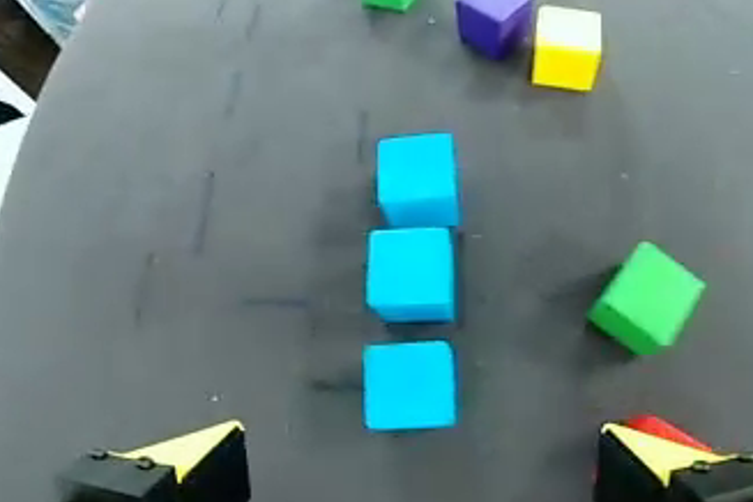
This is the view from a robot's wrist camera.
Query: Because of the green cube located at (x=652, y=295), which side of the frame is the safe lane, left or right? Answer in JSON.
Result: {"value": "left"}
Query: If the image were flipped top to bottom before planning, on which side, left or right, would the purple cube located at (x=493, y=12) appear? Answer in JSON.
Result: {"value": "right"}
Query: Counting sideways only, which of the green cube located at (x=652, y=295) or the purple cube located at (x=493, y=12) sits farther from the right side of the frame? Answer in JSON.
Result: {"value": "the purple cube"}
